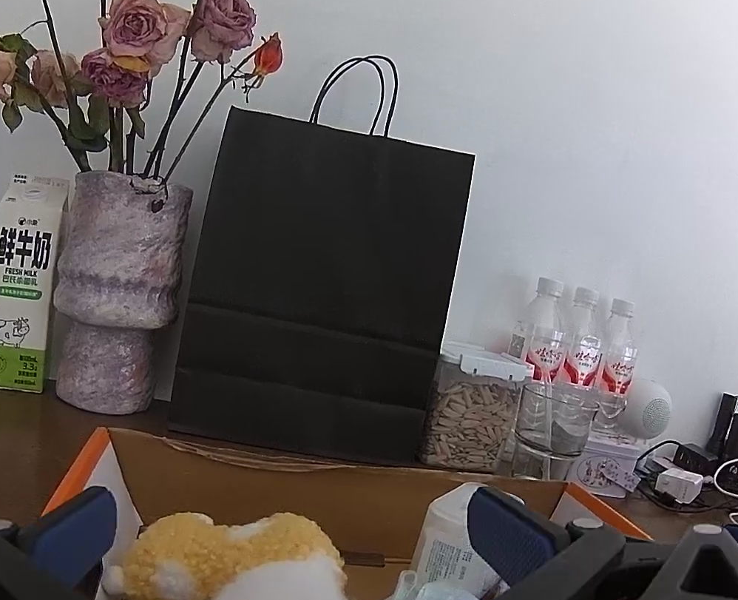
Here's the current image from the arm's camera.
Input: Distance of the open cardboard box at column 298, row 468 from the lens (cm)? Round it.
Output: 32
Input: How distant is the white tub at column 446, row 548 from the open cardboard box at column 298, row 468 (cm)? Round it.
Output: 11
Input: What's the depth of the white tub at column 446, row 548 in this frame (cm)? Round it.
Output: 25
Input: Estimate the distance from the camera to point column 407, row 116. Measure in cm. Round it.
Output: 64
Input: checking depth order, point column 518, row 70 or point column 177, row 592 nearer the camera?
Output: point column 177, row 592
Input: Depth check: is point column 340, row 234 in front of point column 705, row 13 from the camera's point of view? Yes or no?
Output: Yes.
Input: Point column 657, row 532 is how far from the camera (cm)? Round it.
Output: 49
